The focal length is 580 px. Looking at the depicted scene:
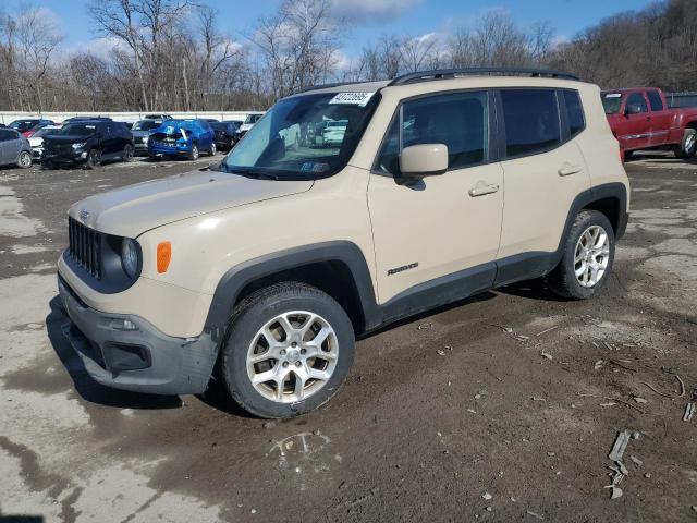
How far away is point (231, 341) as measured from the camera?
3.16 m

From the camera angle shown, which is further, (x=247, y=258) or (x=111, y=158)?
(x=111, y=158)

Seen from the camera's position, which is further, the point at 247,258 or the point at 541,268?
the point at 541,268

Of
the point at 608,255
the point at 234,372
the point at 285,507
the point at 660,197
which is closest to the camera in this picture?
the point at 285,507

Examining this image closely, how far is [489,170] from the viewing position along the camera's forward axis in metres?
4.11

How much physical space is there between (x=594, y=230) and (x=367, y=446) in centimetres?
309

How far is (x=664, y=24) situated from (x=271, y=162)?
85.8m

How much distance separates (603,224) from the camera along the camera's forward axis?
5.14 m

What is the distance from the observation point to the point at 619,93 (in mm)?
15508

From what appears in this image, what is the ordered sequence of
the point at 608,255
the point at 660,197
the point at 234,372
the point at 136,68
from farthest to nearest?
1. the point at 136,68
2. the point at 660,197
3. the point at 608,255
4. the point at 234,372

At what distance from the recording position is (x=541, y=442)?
3113 mm

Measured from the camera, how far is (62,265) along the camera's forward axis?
3848 millimetres

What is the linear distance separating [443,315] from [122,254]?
2814 mm

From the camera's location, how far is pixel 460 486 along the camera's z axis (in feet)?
9.14

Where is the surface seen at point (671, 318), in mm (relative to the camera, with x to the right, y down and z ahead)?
(2643, 468, 4785)

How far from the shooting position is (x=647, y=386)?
145 inches

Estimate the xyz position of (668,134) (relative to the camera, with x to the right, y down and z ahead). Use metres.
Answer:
(9.05, -3.59, 16.55)

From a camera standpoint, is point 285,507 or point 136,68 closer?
point 285,507

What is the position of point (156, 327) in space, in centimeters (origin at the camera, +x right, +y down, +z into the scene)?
(-98, 33, 297)

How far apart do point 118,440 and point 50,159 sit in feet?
67.5

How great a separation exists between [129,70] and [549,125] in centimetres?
6055

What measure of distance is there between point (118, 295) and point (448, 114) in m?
2.41

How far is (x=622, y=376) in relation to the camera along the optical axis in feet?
12.5
